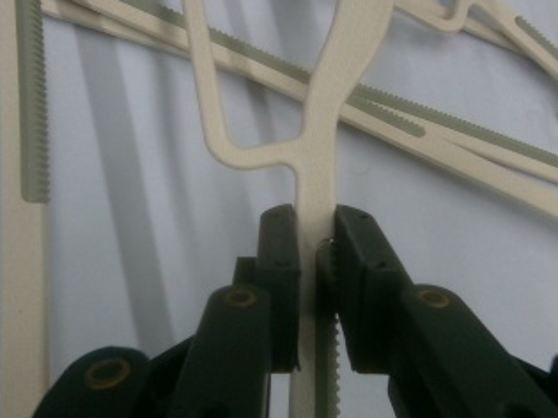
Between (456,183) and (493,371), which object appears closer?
(493,371)

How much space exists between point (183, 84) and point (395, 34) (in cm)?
9.9

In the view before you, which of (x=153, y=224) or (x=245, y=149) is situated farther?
(x=153, y=224)

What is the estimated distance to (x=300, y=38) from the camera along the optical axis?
16.6 cm

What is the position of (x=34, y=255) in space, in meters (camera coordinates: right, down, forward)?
(-0.060, 0.012, 0.094)

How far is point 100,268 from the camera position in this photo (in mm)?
140

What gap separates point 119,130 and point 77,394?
0.116 m

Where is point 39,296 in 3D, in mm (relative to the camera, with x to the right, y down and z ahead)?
(-59, 22, 94)

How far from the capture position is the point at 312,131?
92 mm

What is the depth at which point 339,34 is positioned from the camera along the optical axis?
9.5cm

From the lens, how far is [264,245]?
81mm

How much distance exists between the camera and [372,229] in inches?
3.41

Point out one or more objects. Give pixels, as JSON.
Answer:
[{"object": "topmost hanger", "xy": [337, 78]}]

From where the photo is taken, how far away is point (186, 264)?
146 mm

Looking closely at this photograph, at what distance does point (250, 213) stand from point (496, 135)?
121mm

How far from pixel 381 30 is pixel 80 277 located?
12.7cm

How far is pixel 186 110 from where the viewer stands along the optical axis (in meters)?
0.152
